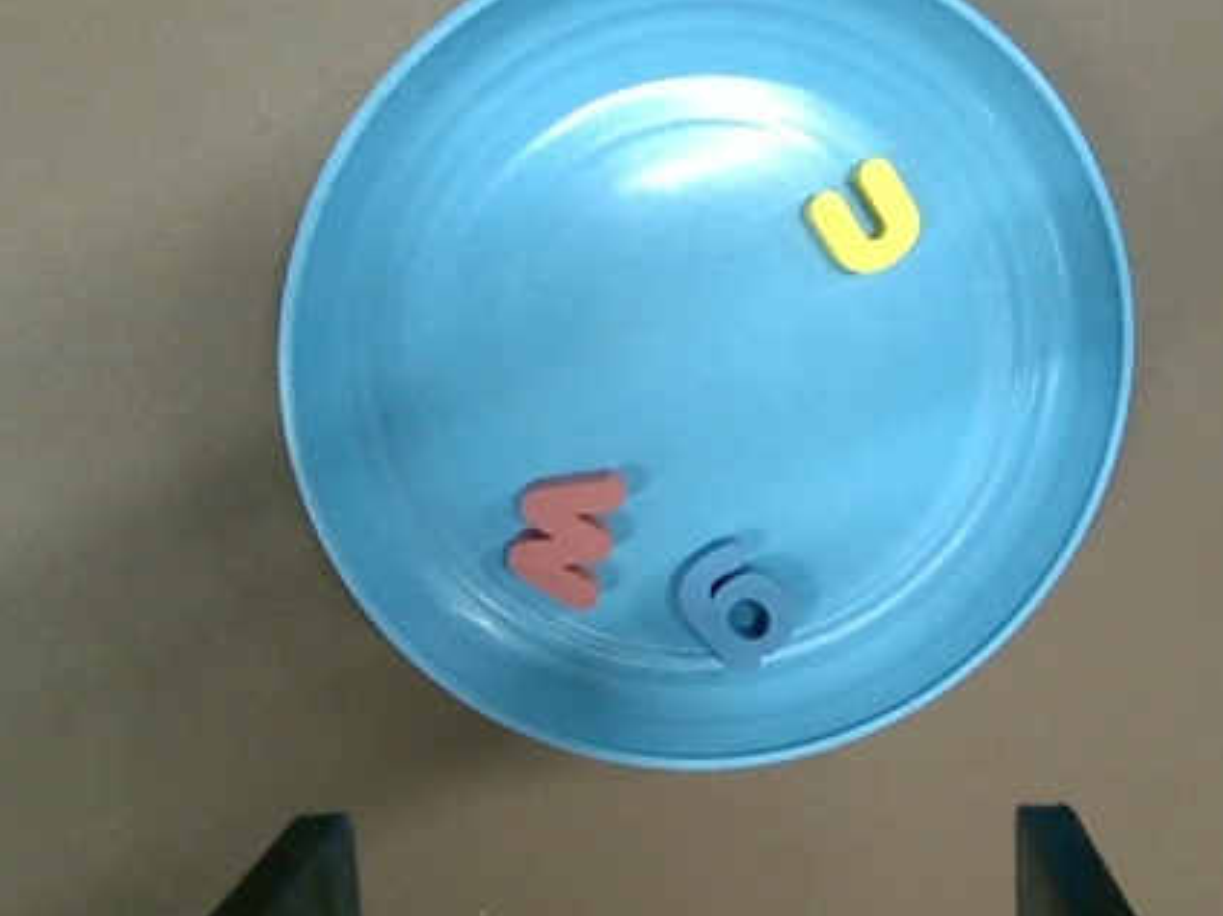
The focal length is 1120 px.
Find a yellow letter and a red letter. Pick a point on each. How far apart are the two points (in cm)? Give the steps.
Yellow letter: pixel (865, 223), depth ~ 27.4 cm
Red letter: pixel (571, 536), depth ~ 27.5 cm
Gap in the image plane ~ 10.5 cm
Depth gap = 27.5 - 27.4 = 0.1 cm
Distance = sqrt(gap in the image plane**2 + depth gap**2) = sqrt(10.5**2 + 0.1**2) = 10.5 cm
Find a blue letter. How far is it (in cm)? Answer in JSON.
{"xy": [732, 596], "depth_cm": 28.5}
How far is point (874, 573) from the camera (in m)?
0.295
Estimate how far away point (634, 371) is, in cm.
27.5
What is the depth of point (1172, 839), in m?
0.341
